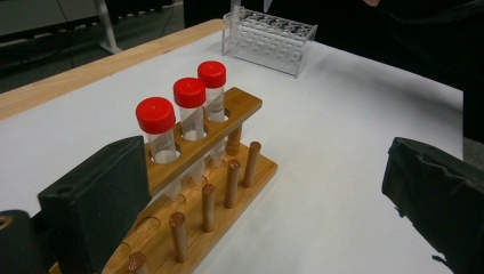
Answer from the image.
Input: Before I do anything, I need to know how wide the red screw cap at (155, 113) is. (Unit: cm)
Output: approximately 1.9cm
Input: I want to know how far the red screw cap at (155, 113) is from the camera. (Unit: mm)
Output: approximately 137mm
